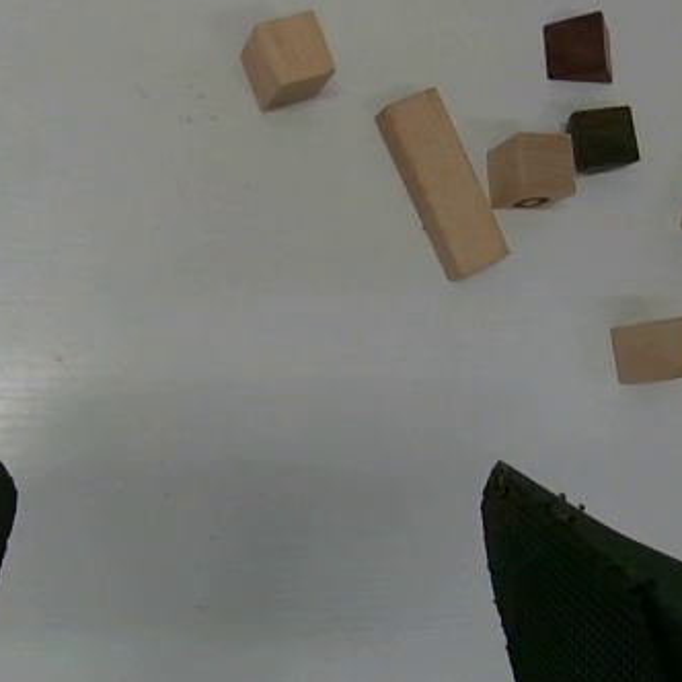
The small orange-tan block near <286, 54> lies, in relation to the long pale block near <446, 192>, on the left side of it in the image.
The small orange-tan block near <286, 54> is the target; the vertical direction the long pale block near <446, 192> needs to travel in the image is up.
